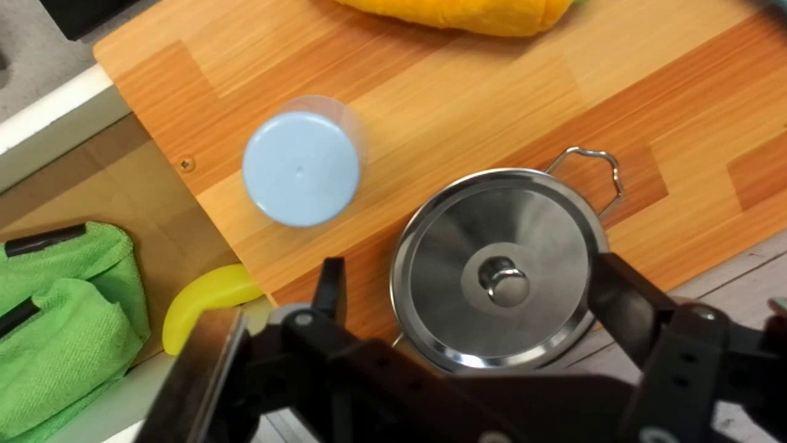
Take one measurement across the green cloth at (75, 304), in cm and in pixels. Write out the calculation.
Actual size ≈ 12.8 cm
Endpoints: (75, 238), (75, 416)
Size in pixels = 416 − 238 = 178 px
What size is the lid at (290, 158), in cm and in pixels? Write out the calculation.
Actual size ≈ 3.8 cm
Endpoints: (259, 128), (341, 209)
Size in pixels = √((341 − 259)² + (209 − 128)²) = 115 px
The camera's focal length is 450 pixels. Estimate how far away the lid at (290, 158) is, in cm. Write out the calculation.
Distance from the camera = focal length × actual size ÷ size in pixels = 450 × 3.8 ÷ 115 = 14.9 cm
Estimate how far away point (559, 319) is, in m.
0.207
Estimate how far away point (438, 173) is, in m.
0.225
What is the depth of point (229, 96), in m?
0.214
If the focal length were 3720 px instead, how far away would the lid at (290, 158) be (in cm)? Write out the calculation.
Distance from the camera = focal length × actual size ÷ size in pixels = 3720 × 3.8 ÷ 115 = 122.9 cm
